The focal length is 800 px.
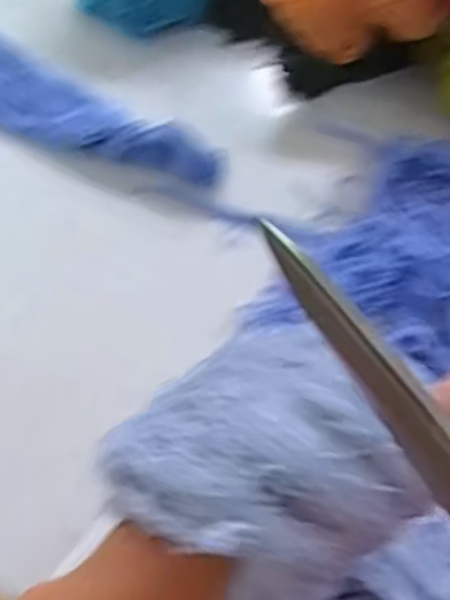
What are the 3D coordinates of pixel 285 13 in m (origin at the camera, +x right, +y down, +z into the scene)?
(0.045, -0.215, 0.599)

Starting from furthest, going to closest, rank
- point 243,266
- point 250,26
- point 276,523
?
point 250,26 > point 243,266 > point 276,523

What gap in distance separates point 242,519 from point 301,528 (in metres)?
0.019

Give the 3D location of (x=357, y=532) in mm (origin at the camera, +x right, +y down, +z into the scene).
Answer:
(42, 74, 259)

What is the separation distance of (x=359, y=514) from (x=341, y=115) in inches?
16.35

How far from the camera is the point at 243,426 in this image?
26.7cm

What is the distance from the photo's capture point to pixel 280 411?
270 mm

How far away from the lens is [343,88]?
2.074ft

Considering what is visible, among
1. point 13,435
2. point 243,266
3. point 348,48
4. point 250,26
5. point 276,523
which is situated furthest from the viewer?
point 250,26

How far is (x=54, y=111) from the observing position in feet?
2.032

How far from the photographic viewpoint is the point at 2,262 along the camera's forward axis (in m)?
0.542

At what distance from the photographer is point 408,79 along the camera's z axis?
24.94 inches

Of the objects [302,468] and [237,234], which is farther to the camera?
[237,234]

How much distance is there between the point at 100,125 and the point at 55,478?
26.6 centimetres

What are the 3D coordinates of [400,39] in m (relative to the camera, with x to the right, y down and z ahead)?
(0.130, -0.193, 0.596)

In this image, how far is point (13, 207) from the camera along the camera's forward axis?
0.565 m

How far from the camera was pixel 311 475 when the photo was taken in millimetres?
252

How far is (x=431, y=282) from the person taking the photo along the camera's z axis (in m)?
0.490

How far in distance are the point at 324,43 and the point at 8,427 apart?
37.0cm

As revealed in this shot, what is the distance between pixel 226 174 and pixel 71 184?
11.2 cm

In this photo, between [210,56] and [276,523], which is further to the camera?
[210,56]

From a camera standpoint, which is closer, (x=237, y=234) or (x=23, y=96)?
(x=237, y=234)

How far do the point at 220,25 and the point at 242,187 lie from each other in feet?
0.618
